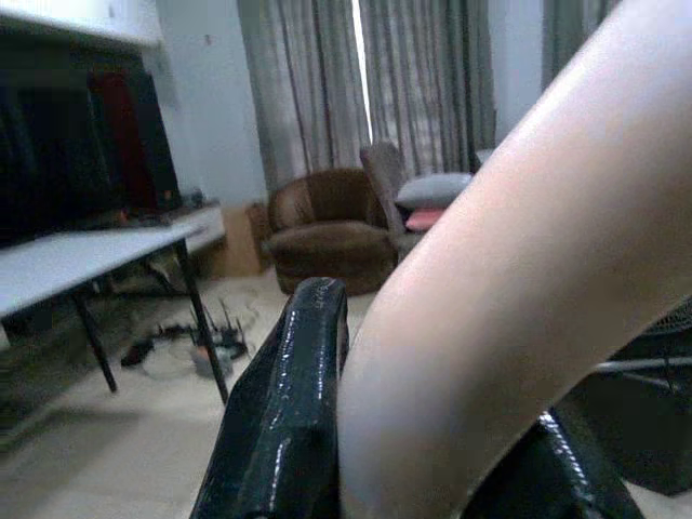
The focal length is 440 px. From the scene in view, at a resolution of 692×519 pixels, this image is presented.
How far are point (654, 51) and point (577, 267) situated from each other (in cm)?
2.8

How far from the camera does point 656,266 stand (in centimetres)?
5.5

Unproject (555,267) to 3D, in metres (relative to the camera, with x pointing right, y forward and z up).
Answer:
(0.027, 0.057, -0.002)

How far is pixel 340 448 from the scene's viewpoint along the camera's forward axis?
0.06m

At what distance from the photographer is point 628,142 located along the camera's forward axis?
5.3 cm

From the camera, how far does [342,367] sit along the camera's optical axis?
69mm

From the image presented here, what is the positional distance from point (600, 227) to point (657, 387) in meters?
1.05

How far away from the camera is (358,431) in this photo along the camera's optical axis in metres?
0.06

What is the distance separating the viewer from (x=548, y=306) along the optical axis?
0.189 ft

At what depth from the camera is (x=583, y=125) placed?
56 mm

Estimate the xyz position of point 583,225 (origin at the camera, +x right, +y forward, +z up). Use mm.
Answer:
(30, 55, 4)

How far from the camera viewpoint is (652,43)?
5.4 cm

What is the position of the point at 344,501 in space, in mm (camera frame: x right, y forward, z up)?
(0, 61, -34)

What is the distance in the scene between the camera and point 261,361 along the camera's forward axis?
0.07m
